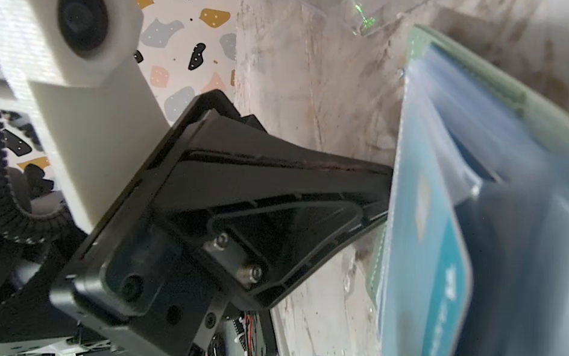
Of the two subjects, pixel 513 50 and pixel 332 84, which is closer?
pixel 513 50

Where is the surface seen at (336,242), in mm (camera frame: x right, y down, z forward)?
(21, 23, 155)

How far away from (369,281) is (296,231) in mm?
37

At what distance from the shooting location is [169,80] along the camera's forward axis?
2.146 ft

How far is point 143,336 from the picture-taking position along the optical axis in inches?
6.10

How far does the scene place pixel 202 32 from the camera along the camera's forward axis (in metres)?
0.621

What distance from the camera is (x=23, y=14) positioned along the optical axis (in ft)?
0.367

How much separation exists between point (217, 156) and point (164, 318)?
0.057 metres

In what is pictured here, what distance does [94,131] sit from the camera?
152 mm

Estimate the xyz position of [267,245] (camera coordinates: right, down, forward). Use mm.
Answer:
(-5, 25, 169)

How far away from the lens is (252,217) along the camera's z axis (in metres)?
0.163

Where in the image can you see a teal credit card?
[423, 280]

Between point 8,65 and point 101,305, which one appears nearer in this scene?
point 8,65

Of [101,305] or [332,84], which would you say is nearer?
[101,305]

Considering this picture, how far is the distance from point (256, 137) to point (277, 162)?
0.016m

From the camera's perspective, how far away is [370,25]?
157 millimetres

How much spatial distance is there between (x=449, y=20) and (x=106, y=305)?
135 millimetres

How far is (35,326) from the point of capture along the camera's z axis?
226 mm
